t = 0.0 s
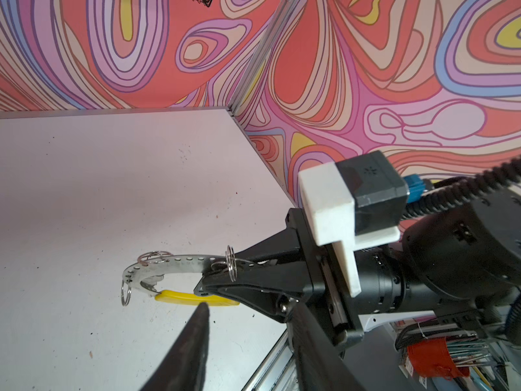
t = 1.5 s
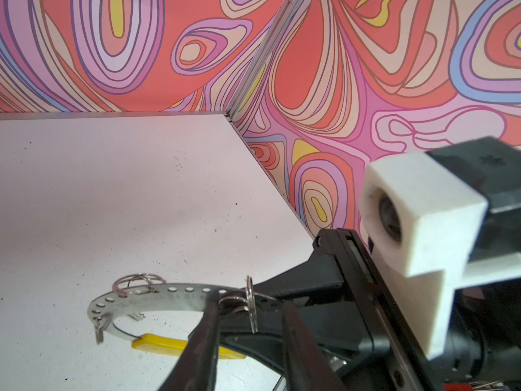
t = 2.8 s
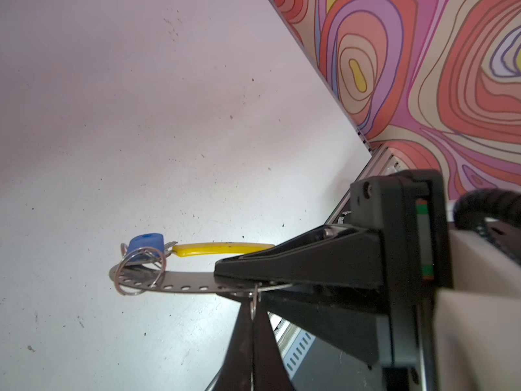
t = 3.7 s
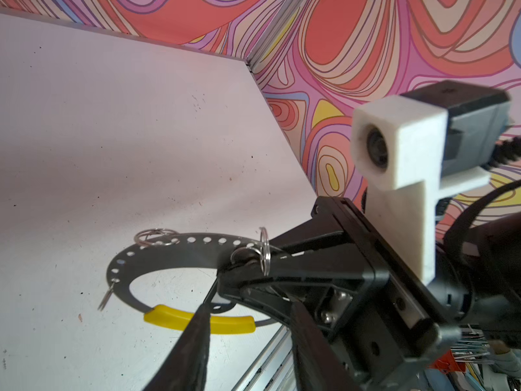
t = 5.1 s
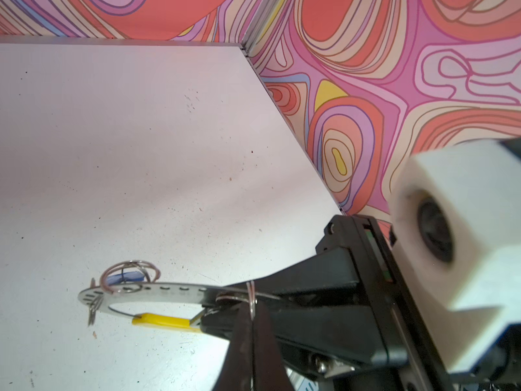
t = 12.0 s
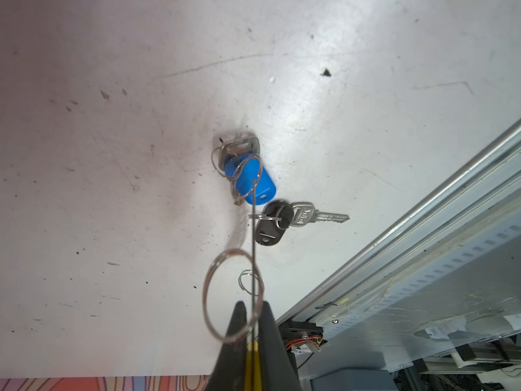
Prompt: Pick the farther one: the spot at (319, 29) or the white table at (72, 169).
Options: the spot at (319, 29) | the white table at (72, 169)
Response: the white table at (72, 169)

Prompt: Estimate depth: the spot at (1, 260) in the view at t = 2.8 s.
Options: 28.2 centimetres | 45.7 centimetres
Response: 28.2 centimetres

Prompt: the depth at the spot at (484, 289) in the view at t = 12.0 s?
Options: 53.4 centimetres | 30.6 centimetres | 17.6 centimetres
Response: 30.6 centimetres

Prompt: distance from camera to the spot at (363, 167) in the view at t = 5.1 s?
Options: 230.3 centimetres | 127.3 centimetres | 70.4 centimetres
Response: 70.4 centimetres

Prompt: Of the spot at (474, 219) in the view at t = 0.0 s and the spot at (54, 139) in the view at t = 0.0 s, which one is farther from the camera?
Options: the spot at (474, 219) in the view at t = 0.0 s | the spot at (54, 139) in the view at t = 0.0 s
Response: the spot at (54, 139) in the view at t = 0.0 s

